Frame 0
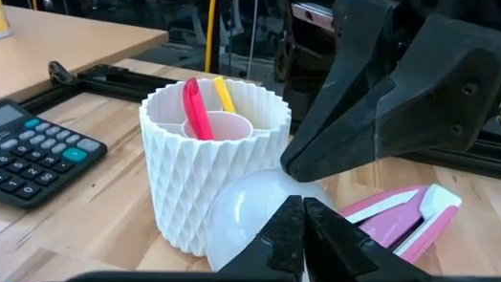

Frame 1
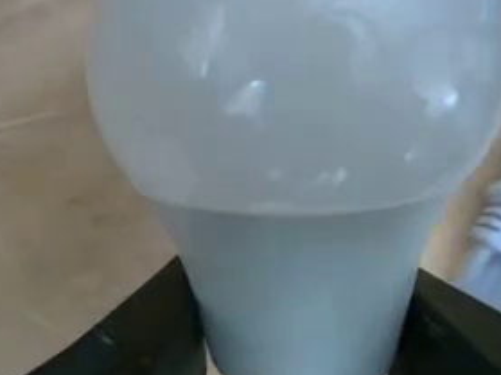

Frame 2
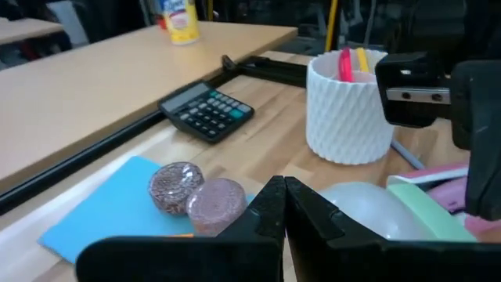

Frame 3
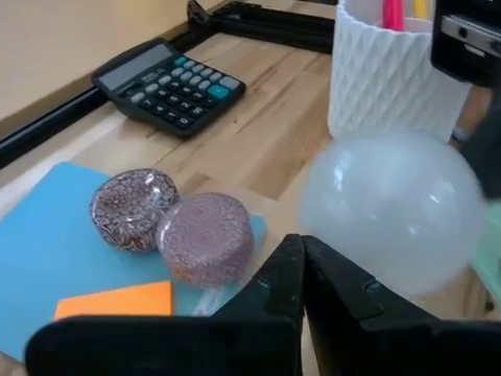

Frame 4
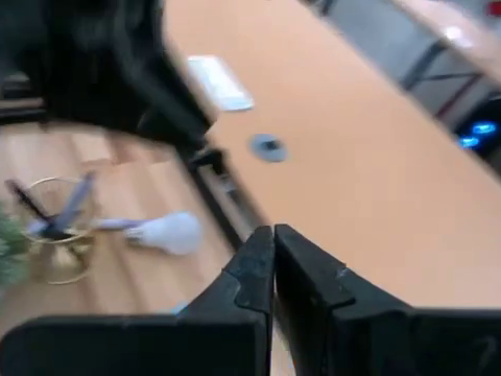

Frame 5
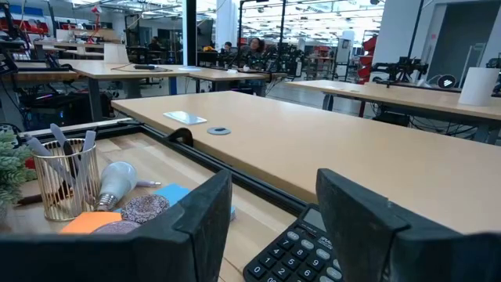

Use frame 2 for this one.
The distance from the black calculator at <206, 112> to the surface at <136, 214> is 0.215 m.
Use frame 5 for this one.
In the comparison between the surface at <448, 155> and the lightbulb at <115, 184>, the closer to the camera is the lightbulb at <115, 184>.
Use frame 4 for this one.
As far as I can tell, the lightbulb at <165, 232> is 0.466 m from the camera.
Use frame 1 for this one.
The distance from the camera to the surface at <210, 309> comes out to 0.084 m.
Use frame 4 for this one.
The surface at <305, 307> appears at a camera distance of 0.073 m.
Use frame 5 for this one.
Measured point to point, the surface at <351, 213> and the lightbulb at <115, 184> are 0.423 m apart.
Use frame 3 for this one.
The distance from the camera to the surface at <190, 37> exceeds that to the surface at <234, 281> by 0.294 m.
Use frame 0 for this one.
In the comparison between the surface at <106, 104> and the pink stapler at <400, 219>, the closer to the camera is the pink stapler at <400, 219>.
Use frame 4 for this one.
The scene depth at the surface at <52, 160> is 0.481 m.
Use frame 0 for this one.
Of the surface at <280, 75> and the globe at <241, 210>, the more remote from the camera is the surface at <280, 75>.
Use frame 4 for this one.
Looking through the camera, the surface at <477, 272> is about 0.663 m away.
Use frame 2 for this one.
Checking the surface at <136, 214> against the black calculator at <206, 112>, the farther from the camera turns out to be the black calculator at <206, 112>.
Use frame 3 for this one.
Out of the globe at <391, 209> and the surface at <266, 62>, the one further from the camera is the surface at <266, 62>.
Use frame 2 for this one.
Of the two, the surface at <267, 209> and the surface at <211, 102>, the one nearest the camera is the surface at <267, 209>.
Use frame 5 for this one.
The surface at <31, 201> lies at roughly 0.403 m from the camera.
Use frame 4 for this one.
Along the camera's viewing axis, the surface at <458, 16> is 2.158 m out.
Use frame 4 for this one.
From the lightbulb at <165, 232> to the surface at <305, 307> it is 0.415 m.
